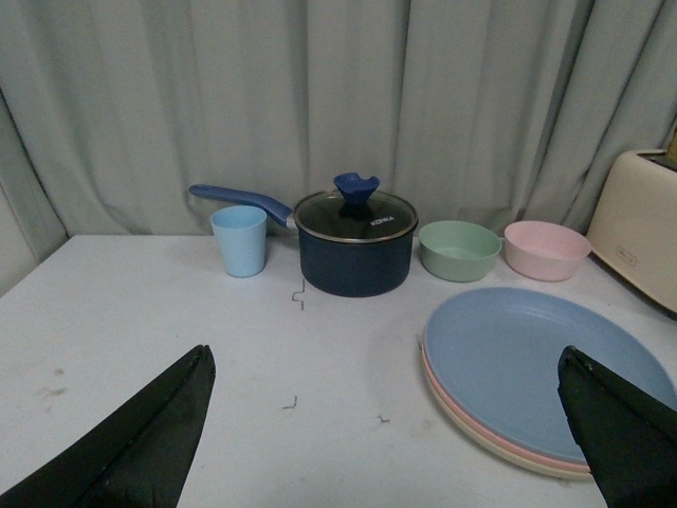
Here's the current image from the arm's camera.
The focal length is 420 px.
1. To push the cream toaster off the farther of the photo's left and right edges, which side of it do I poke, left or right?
right
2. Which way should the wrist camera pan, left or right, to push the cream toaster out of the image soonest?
left
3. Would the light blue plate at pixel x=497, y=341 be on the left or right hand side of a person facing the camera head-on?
left
